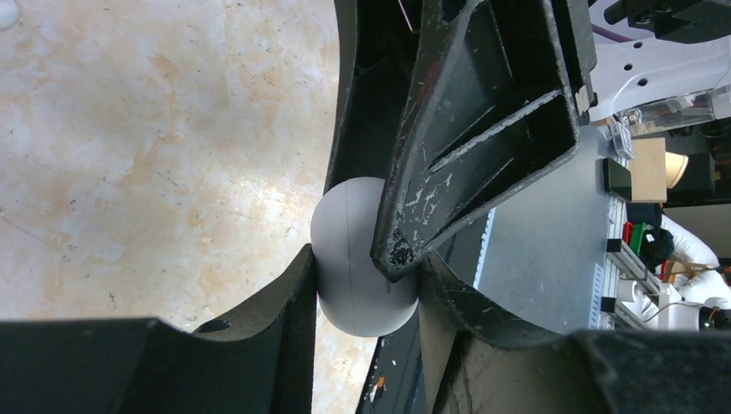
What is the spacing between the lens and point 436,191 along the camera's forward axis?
0.117 metres

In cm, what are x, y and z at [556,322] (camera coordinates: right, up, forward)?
(29.9, -18.6, 59.8)

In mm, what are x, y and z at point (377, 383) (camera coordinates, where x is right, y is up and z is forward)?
(6, -175, 369)

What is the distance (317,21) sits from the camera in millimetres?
361

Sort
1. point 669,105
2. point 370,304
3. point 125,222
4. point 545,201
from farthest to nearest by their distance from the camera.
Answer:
point 669,105
point 545,201
point 125,222
point 370,304

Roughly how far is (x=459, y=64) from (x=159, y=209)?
0.236 metres

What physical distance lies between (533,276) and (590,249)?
225 mm

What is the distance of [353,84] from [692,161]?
4.125 m

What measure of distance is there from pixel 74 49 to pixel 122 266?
0.144 meters

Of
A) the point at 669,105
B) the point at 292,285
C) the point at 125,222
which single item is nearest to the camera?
the point at 292,285

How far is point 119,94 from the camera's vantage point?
0.251 metres

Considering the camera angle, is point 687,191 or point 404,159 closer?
point 404,159

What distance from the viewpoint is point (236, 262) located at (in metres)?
0.293

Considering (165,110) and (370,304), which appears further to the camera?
(165,110)

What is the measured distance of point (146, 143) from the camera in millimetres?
259

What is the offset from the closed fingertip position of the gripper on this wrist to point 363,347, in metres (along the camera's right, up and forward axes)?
(-0.008, -0.117, 0.213)

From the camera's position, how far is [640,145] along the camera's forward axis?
96.49 inches

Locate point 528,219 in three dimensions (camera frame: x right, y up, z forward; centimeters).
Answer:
(24.2, -1.9, 57.1)

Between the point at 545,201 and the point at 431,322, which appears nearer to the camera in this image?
the point at 431,322

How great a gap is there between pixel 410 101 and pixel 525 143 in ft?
0.162

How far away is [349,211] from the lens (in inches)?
4.86

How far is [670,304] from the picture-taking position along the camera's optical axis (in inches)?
34.05

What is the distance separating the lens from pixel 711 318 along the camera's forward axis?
2.700ft

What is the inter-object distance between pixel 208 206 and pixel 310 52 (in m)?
0.176

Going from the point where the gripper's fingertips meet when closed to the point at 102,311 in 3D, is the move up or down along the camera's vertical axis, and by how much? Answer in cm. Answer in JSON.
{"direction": "down", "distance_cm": 4.8}

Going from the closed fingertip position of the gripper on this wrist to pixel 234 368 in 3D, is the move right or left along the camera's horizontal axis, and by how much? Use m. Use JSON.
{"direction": "left", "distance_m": 0.018}

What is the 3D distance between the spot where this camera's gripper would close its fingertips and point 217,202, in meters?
0.183
